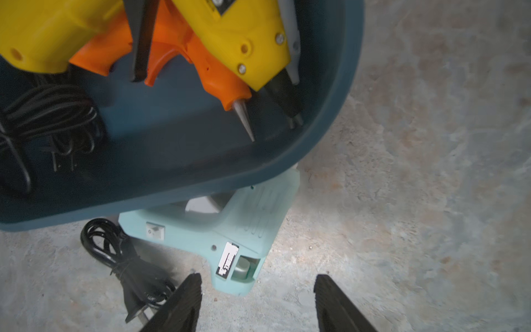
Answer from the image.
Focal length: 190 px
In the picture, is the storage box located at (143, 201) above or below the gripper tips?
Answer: In the picture, the storage box located at (143, 201) is above the gripper tips.
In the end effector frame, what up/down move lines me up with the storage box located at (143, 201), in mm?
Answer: 37 millimetres up.
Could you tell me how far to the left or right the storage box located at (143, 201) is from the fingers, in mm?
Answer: 56 millimetres left.
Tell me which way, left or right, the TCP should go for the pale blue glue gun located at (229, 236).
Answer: That's left.
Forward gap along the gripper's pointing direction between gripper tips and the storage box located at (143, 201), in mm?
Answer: Approximately 13 millimetres.
